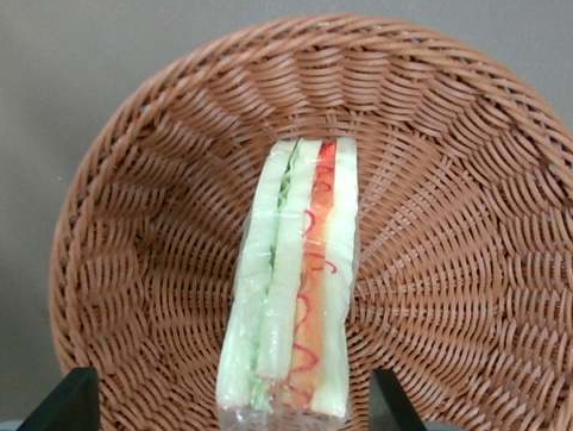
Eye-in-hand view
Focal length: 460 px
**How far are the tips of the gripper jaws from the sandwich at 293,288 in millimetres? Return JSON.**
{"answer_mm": 43}

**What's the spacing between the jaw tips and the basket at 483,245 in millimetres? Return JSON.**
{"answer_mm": 178}

